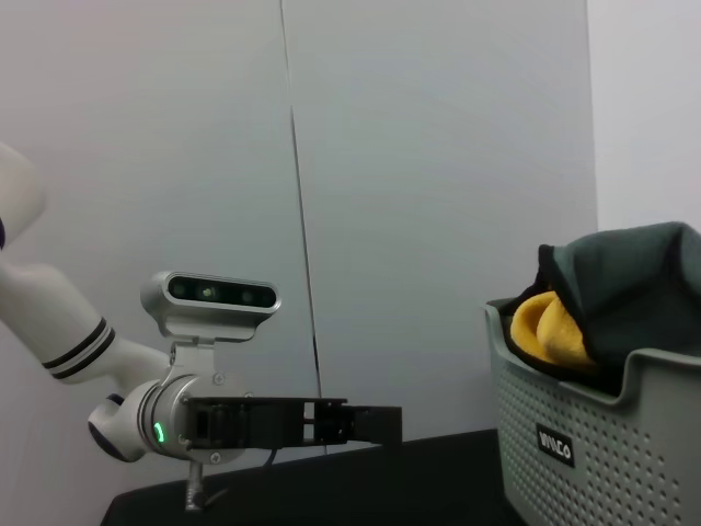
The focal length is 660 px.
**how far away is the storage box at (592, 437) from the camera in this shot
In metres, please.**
0.442m

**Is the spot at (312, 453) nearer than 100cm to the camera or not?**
yes

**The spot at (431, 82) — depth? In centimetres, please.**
84.2cm

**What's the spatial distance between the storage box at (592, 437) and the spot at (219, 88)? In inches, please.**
22.8in

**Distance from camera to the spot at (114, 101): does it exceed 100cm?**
no

